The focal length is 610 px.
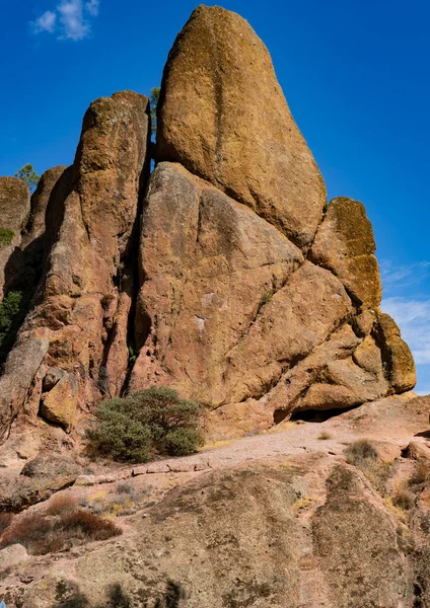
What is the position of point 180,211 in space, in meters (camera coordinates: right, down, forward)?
(-1.22, -3.23, 21.22)

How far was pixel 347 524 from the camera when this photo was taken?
11.4 m

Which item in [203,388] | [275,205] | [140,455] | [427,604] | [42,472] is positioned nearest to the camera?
[427,604]

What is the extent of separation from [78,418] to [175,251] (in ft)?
21.1

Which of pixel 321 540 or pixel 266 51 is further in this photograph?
pixel 266 51

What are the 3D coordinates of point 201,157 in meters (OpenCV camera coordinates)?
(-0.52, -5.57, 23.14)

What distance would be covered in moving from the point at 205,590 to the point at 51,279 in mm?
12063

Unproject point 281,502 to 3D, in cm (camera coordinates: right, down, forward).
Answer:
(129, 387, 1187)

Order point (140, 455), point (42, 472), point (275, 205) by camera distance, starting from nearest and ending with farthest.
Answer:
1. point (42, 472)
2. point (140, 455)
3. point (275, 205)

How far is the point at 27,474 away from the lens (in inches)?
530

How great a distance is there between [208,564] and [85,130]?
1688cm

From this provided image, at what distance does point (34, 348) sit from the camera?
17.1 m

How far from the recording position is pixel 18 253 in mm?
25219

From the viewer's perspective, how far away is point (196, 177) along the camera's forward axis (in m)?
22.9

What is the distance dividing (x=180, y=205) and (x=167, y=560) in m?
13.8

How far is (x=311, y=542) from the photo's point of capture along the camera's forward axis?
11.1m

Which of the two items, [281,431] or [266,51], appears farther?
[266,51]

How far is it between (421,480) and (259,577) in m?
5.29

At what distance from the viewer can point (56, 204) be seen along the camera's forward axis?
24.2 metres

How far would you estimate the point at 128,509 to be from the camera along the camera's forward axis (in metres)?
12.0

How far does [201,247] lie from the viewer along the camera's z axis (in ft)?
69.4

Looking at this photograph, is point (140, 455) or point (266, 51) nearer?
point (140, 455)

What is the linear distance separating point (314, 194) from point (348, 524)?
15532 mm
